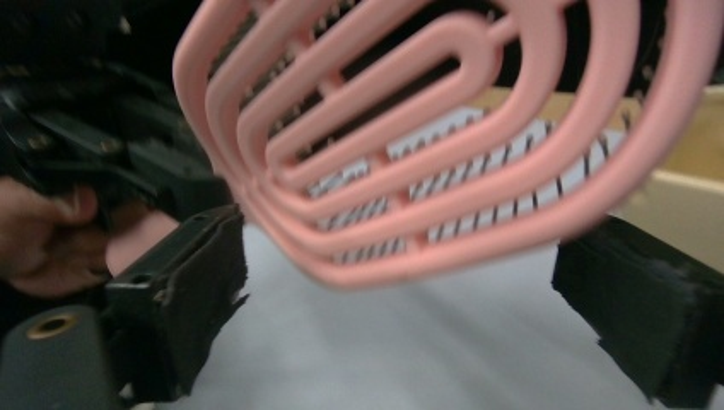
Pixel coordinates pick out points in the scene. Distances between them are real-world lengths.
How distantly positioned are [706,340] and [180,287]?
101 millimetres

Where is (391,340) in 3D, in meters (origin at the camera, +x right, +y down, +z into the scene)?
(0.023, 0.103, 0.279)

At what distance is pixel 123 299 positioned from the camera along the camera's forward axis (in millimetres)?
69

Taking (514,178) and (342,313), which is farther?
(342,313)

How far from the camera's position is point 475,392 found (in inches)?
8.89

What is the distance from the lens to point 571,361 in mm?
218

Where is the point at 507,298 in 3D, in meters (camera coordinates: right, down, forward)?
(0.106, 0.068, 0.268)

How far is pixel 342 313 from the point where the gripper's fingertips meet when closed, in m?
0.227

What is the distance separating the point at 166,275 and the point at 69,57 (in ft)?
0.505

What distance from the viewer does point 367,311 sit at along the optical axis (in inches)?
12.23

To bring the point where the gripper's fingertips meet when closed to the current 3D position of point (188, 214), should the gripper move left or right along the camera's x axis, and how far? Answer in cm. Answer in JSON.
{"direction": "left", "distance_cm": 5.7}

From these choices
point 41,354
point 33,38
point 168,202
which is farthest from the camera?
point 33,38

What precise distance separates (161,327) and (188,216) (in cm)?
4.0

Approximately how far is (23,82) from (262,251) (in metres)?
0.322

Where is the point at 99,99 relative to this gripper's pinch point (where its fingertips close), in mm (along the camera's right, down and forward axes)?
(-124, -53, 51)

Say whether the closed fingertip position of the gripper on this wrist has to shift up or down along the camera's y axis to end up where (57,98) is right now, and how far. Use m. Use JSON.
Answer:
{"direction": "up", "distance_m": 0.049}

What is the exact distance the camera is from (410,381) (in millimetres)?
247

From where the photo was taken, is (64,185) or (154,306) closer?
(154,306)

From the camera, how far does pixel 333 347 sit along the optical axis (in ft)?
0.969

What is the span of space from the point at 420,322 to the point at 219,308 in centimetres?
21.5

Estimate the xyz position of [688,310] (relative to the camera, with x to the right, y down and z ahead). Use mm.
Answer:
(61, 20, 68)

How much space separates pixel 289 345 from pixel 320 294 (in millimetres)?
55

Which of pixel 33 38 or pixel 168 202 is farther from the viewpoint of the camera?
pixel 33 38

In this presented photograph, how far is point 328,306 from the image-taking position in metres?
0.334

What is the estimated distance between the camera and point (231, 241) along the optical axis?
9.9 centimetres

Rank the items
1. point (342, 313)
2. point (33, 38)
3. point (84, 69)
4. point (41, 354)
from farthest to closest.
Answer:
point (342, 313)
point (84, 69)
point (33, 38)
point (41, 354)

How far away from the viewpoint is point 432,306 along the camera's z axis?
0.289 meters
